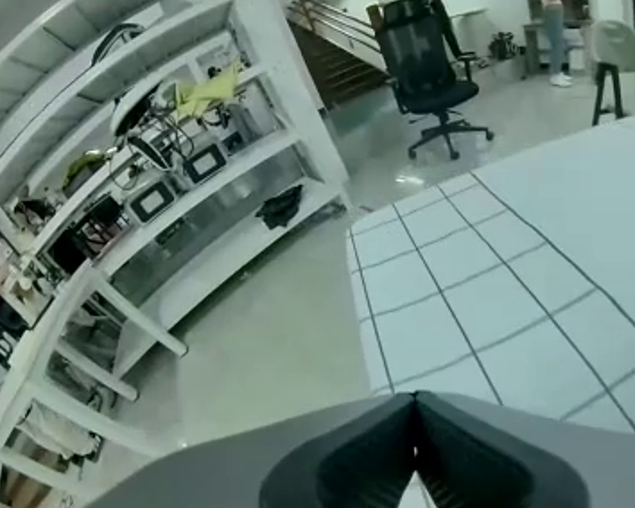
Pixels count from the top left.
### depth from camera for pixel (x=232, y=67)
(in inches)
51.3 in

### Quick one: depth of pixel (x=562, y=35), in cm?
169.3 cm

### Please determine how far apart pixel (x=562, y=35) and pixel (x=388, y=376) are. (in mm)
3887 mm

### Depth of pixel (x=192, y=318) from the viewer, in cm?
184.0 cm

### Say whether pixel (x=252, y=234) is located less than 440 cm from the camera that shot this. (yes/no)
yes

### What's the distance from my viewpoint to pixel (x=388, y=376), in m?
0.183 m

